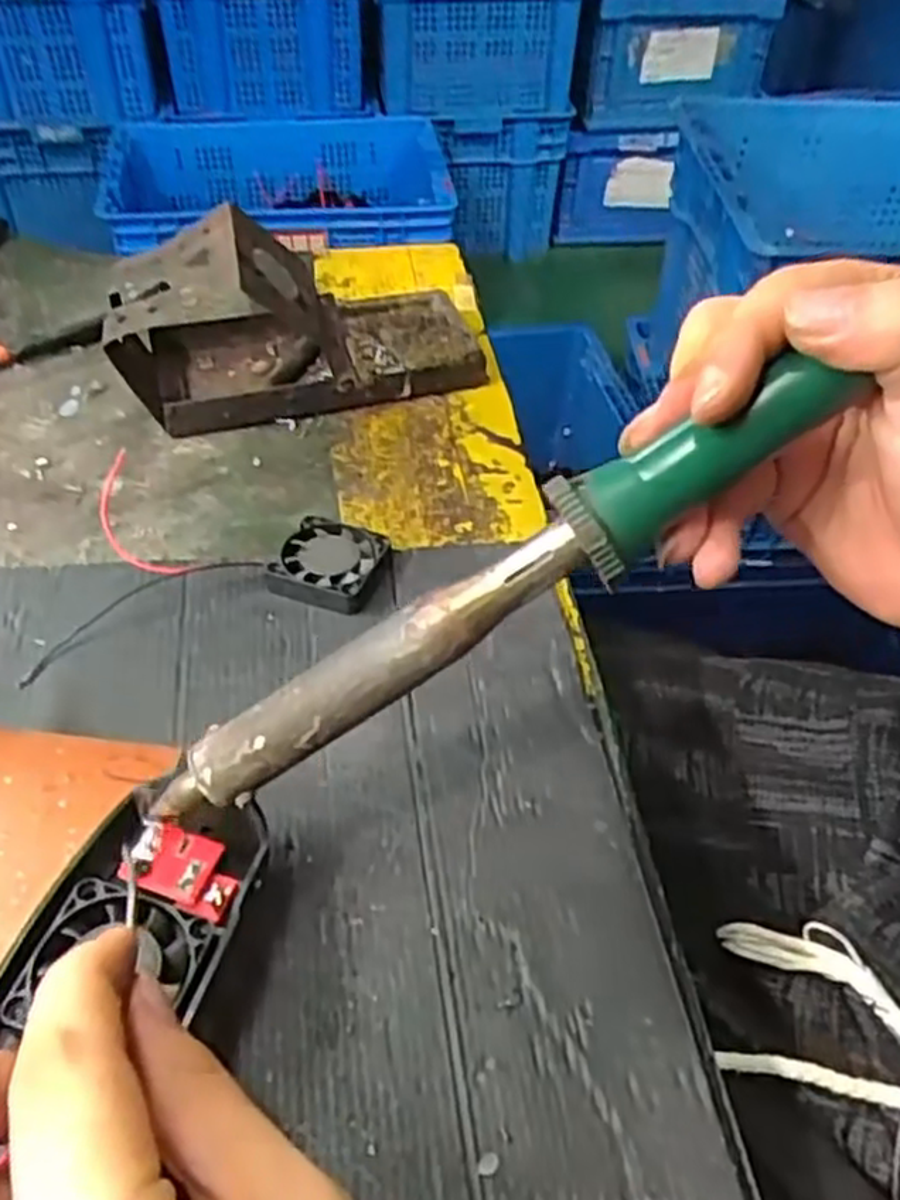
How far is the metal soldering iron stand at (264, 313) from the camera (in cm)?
46.4
